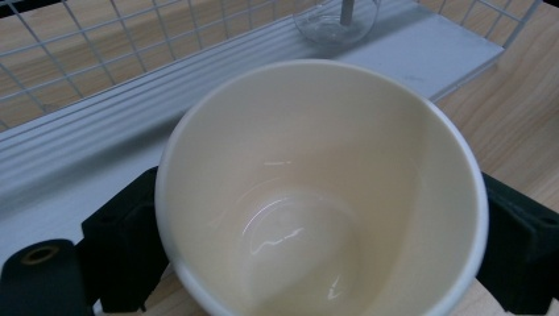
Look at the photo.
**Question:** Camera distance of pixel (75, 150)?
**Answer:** 186 mm

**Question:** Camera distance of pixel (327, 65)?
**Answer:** 91 mm

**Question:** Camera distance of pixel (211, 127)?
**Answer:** 87 mm

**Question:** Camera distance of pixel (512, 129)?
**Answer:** 217 mm

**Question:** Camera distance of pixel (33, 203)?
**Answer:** 166 mm

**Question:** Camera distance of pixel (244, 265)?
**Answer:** 114 mm

